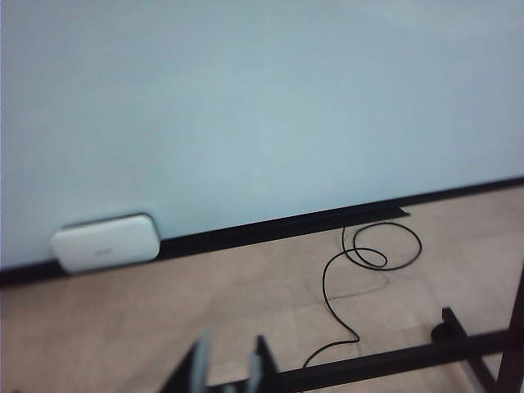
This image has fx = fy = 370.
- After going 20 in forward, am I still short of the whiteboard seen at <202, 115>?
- nope
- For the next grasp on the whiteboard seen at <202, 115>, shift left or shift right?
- left
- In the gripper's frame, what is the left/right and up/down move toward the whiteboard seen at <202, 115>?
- 2.8 in left, 2.5 in down
